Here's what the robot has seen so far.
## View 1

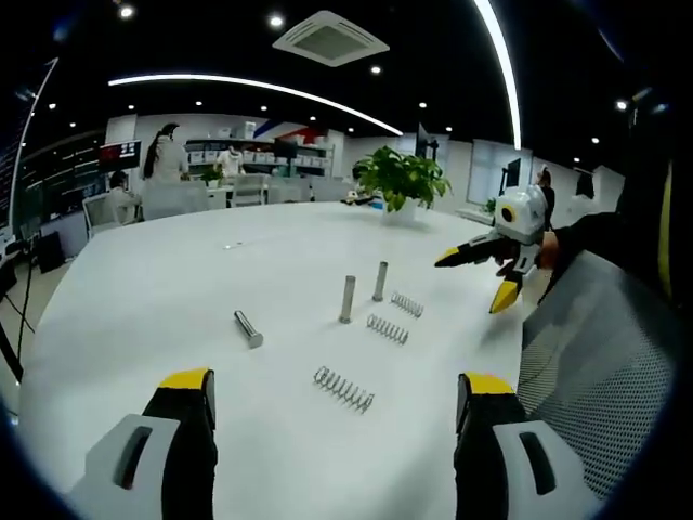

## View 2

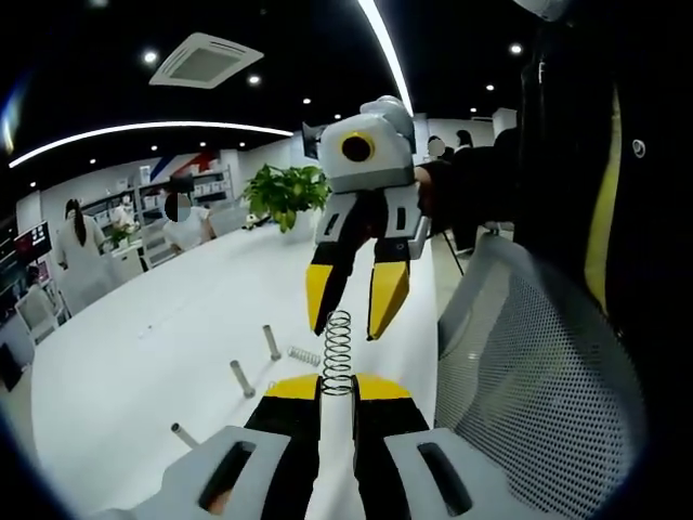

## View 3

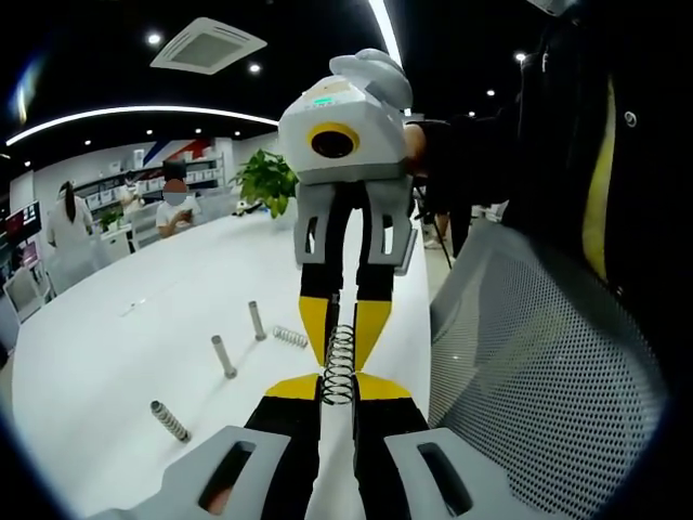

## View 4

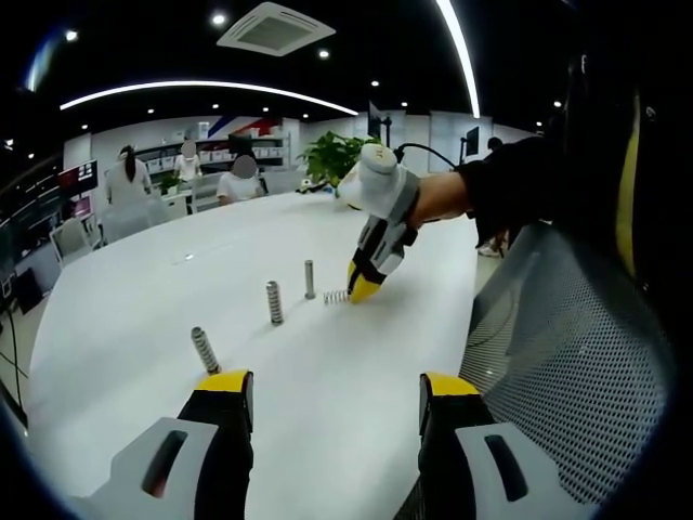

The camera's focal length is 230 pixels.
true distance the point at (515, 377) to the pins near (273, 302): 27 cm
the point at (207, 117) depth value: 405 cm
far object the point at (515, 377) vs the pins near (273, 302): the pins near (273, 302)
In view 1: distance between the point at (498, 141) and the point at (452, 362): 622 cm
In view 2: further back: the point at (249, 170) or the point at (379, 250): the point at (249, 170)
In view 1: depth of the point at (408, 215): 89 cm
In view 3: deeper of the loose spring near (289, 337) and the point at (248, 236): the point at (248, 236)
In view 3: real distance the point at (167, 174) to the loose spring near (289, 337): 426 cm
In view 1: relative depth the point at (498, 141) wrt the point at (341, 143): -223 cm
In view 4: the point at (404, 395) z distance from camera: 19 cm
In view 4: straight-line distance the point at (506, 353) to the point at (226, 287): 41 cm
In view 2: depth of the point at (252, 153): 581 cm
